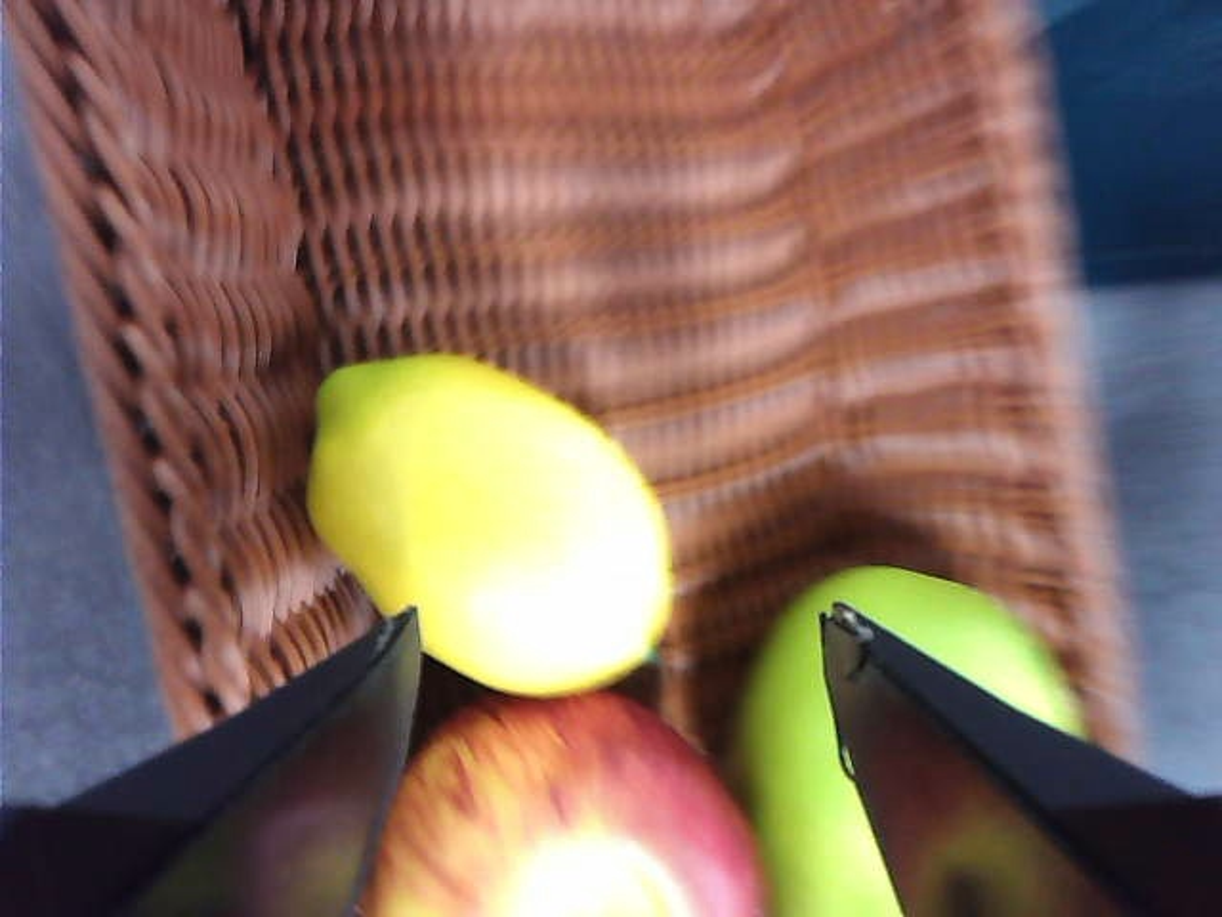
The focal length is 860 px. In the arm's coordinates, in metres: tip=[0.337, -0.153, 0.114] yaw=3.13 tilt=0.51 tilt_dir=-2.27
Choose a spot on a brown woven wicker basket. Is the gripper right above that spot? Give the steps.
Brown woven wicker basket: at (632, 249)
Spot straight below the gripper: (560, 625)
Offset right in the image ≈ 0.033 m
Offset up in the image ≈ 0.085 m
Image right, in the arm's axes = (cos(yaw), sin(yaw)) = (cos(3.13), sin(3.13)) = (-1.000, 0.012)
Image up, in the arm's axes = (-sin(yaw), cos(yaw)) = (-0.012, -1.000)
Move = offset right * image right + offset up * image up = 0.033 * (-1.000, 0.012) + 0.085 * (-0.012, -1.000) = (-0.034, -0.085) m
Target = tip + move = (0.337, -0.153) + (-0.034, -0.085) = (0.303, -0.238) m
Distance to move = sqrt((-0.034)^2 + (-0.085)^2) = 0.092 m
Lined up (within 0.02 m)? 0.092 >= 0.02, so no
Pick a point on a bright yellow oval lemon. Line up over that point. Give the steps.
Bright yellow oval lemon: at (487, 526)
Spot straight below the gripper: (560, 625)
Offset right in the image ≈ -0.013 m
Offset up in the image ≈ 0.018 m
Image right, in the arm's axes = (cos(yaw), sin(yaw)) = (cos(3.13), sin(3.13)) = (-1.000, 0.012)
Image up, in the arm's axes = (-sin(yaw), cos(yaw)) = (-0.012, -1.000)
Move = offset right * image right + offset up * image up = -0.013 * (-1.000, 0.012) + 0.018 * (-0.012, -1.000) = (0.013, -0.018) m
Target = tip + move = (0.337, -0.153) + (0.013, -0.018) = (0.350, -0.171) m
Distance to move = sqrt(0.013^2 + (-0.018)^2) = 0.022 m
Lined up to begin with (within 0.02 m)? 0.022 >= 0.02, so no
